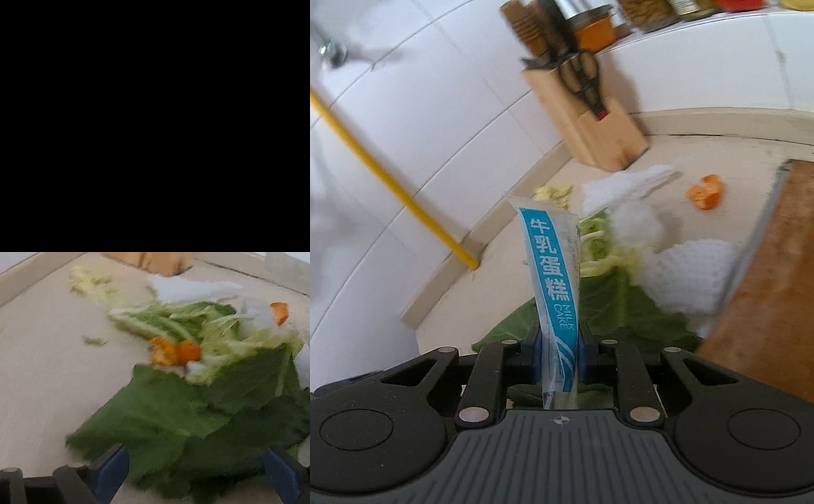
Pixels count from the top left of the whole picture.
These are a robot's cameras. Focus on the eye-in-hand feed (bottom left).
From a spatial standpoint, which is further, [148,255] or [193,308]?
[148,255]

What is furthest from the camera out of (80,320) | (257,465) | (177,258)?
(177,258)

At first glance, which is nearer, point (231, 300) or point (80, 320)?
point (80, 320)

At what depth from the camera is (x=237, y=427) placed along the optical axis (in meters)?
0.255

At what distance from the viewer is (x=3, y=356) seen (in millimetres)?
316

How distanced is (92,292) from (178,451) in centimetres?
26.6

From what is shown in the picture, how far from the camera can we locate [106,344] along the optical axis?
34.1 centimetres

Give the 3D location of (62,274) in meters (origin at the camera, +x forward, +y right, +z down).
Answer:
(0.455, -0.155, -0.166)

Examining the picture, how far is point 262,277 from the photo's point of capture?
0.501 m

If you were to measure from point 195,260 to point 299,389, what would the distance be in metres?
0.353

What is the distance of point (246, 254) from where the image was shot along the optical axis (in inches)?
19.22

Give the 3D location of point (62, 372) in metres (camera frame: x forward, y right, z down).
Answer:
(0.306, -0.098, -0.006)

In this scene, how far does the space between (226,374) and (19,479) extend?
0.214 m

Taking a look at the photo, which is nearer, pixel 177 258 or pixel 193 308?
pixel 193 308

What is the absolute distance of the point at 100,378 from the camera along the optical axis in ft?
0.997

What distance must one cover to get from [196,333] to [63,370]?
0.146m

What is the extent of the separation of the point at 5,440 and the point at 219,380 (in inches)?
8.06

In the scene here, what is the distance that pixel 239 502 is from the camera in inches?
8.62

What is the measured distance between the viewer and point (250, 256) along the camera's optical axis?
0.487 metres

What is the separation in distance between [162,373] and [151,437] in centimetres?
7.2

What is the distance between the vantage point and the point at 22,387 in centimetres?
28.7

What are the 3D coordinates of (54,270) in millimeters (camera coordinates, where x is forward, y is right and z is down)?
(464, -173, -179)

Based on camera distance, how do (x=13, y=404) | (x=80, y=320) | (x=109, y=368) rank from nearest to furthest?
1. (x=13, y=404)
2. (x=109, y=368)
3. (x=80, y=320)
